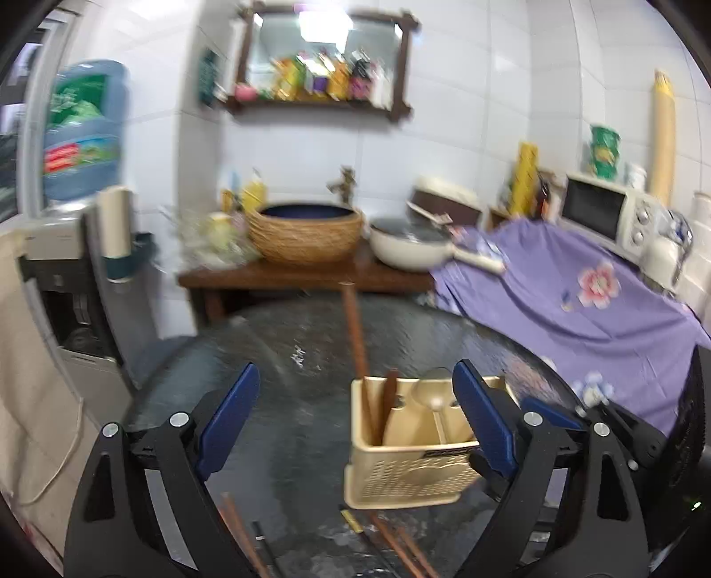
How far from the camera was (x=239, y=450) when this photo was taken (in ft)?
0.900

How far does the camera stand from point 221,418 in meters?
0.075

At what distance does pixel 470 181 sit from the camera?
3.809ft

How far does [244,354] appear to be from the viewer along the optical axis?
0.440 meters

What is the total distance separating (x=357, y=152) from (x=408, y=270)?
56.2 centimetres

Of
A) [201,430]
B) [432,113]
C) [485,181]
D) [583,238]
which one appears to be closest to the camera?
[201,430]

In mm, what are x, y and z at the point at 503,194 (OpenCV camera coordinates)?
(741, -468, 1174)

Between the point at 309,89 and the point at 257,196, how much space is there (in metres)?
0.469

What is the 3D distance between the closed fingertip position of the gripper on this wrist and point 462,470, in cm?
16.1

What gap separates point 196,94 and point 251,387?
922mm

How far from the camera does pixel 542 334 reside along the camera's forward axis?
679 millimetres

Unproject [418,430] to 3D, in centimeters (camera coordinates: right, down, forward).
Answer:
(6.1, 13.8, 23.3)

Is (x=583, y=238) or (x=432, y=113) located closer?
(x=583, y=238)

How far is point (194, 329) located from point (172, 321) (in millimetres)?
91

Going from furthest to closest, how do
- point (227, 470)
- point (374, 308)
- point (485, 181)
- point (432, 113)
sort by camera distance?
point (485, 181) → point (432, 113) → point (374, 308) → point (227, 470)

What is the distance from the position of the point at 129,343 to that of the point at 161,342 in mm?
157

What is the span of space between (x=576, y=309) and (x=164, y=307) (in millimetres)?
1357

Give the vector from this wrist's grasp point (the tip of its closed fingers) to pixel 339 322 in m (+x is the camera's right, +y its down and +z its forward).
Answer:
(-0.033, 0.039, 0.438)

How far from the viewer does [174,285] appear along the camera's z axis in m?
0.743

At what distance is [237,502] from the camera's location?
20.9cm

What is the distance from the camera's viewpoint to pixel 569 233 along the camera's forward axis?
791 mm

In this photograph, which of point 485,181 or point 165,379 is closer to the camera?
point 165,379

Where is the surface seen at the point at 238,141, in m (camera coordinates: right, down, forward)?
(-0.477, -0.595, 0.927)

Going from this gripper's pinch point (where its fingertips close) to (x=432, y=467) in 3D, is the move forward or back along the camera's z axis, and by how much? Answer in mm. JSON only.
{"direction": "forward", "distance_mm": 43}

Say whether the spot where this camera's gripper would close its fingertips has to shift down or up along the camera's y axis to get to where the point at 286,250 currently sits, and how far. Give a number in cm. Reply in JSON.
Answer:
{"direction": "up", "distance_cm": 13.9}

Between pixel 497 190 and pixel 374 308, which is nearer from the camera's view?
pixel 374 308

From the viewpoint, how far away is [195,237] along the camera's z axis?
700 millimetres
